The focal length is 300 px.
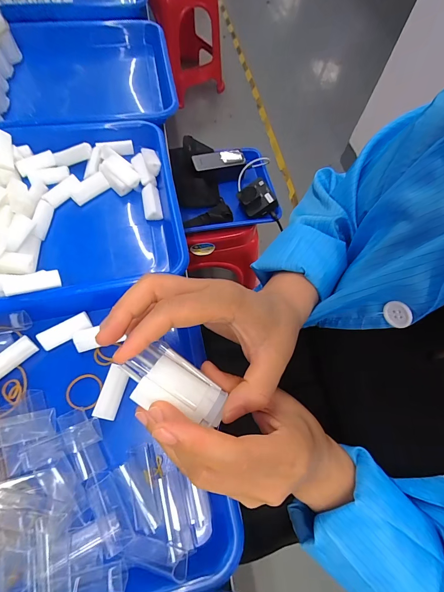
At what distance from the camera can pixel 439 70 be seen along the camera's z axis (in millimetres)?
1249

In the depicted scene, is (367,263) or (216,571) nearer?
(216,571)

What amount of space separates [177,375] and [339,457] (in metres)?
0.143

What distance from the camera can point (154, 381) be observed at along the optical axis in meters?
0.182

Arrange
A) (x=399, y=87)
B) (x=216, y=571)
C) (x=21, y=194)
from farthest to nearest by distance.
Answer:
(x=399, y=87) > (x=21, y=194) > (x=216, y=571)

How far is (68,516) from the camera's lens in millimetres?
218

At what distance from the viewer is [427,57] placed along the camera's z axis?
116.6 cm

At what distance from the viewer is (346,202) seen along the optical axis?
11.90 inches

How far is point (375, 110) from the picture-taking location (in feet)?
4.282

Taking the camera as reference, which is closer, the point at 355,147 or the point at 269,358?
the point at 269,358

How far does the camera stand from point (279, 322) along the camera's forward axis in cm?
21.3

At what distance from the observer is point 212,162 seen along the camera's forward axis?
2.434 feet

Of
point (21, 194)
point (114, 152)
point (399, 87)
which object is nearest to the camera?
point (21, 194)

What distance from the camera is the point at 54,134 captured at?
1.280 ft

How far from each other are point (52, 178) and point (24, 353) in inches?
8.79

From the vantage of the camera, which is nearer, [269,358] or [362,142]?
[269,358]

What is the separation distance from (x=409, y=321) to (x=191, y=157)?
686 mm

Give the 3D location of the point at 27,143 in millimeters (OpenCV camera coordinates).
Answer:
(-244, -191, 382)

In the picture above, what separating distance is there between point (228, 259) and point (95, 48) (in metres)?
0.474

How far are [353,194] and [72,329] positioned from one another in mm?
298

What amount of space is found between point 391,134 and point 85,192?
336 mm

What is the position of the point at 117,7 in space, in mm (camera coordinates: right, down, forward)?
(-178, -490, 527)

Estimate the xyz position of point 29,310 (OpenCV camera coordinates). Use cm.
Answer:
(-18.0, 1.4, 28.0)
